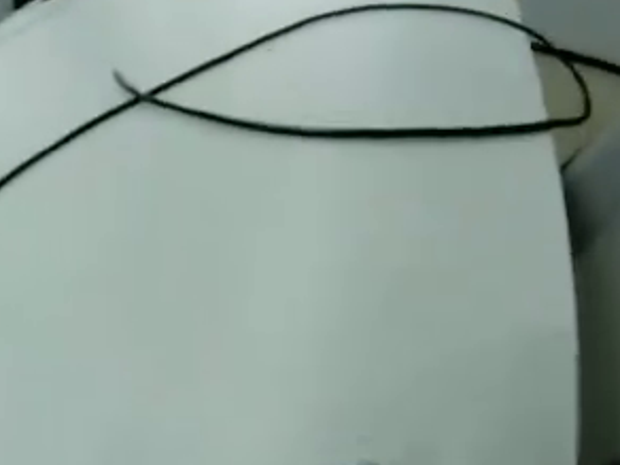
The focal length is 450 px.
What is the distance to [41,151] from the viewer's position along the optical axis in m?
0.316

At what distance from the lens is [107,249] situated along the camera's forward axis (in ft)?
0.752

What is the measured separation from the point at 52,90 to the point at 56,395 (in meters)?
0.372

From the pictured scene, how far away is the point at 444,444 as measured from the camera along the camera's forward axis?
0.142 m

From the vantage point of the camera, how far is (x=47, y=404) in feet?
0.551

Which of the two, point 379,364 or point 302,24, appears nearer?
point 379,364

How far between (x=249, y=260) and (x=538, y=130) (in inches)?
8.19

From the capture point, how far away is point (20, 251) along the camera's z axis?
24.0 cm

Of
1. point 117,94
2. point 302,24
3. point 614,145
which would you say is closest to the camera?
point 614,145

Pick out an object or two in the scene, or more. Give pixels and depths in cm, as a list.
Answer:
- white table (187,345): 18.3 cm

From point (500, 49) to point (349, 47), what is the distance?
0.137 meters

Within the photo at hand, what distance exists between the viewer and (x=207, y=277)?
0.681 feet

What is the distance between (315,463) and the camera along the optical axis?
0.143 m

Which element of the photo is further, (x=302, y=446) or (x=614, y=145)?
(x=614, y=145)

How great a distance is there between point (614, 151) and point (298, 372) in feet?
0.676

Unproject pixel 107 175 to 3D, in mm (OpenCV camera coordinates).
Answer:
(-134, -43, 277)

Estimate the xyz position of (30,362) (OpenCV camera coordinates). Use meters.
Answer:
(-0.140, 0.056, 0.184)

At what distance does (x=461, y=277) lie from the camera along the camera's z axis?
0.193m
